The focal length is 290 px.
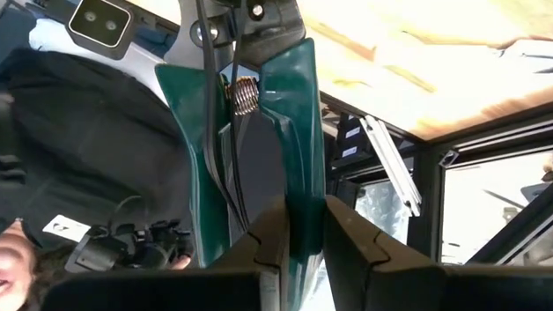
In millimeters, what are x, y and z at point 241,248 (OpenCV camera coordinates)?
(-8, 21, 65)

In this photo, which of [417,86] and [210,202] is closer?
[210,202]

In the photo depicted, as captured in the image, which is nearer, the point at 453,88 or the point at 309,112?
the point at 309,112

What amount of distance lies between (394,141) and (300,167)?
389mm

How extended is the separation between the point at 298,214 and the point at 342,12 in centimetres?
21.5

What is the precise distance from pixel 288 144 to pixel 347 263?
3.9 cm

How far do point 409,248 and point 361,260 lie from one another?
12mm

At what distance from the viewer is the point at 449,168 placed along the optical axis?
1.318 feet

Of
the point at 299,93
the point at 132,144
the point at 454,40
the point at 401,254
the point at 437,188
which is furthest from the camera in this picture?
the point at 132,144

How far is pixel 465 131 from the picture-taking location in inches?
14.33

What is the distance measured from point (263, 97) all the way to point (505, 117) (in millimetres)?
354

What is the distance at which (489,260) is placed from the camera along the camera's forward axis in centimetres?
29.0

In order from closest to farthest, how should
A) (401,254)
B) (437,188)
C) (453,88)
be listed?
(401,254)
(453,88)
(437,188)

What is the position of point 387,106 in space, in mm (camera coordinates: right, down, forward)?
(142, -63, 362)

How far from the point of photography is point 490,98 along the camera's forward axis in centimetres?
30.0

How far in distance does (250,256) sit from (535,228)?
326 millimetres

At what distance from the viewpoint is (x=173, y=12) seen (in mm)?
295

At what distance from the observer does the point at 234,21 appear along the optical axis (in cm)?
8.9

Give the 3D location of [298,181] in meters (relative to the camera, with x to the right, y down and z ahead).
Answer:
(0.007, 0.008, 0.091)

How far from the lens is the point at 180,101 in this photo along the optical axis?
9.2cm

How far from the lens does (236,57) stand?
0.089 meters

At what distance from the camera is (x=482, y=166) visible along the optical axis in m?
0.405

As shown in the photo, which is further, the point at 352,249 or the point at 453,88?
the point at 453,88
